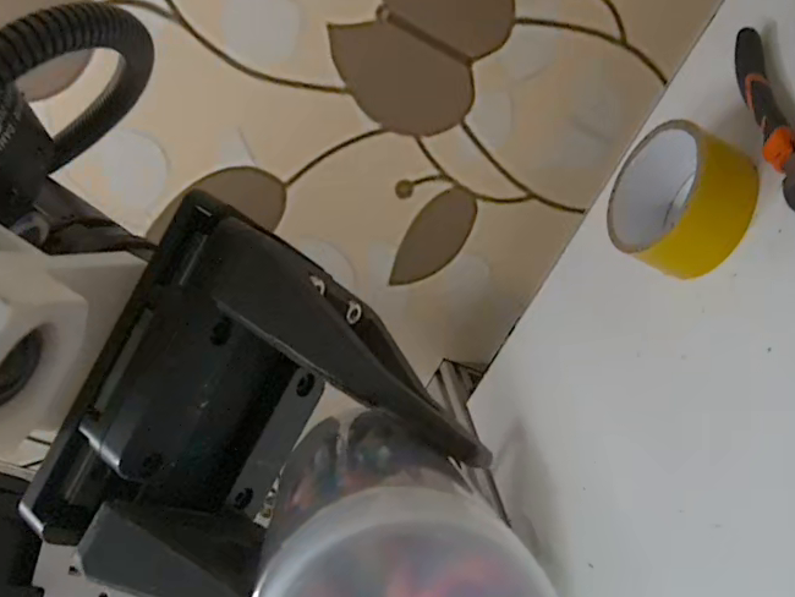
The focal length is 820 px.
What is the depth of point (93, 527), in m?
0.213
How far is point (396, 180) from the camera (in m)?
0.738
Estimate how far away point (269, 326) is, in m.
0.206
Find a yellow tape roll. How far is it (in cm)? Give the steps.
Pixel: (696, 225)
Opposite edges: (621, 169), (744, 232)
Span in pixels = √((744 - 621)² + (232 - 169)²) = 138 px
Physical span ≈ 9.6 cm
Distance = focal length · physical span / span in pixels = 820 · 9.6 / 138 = 57.0 cm
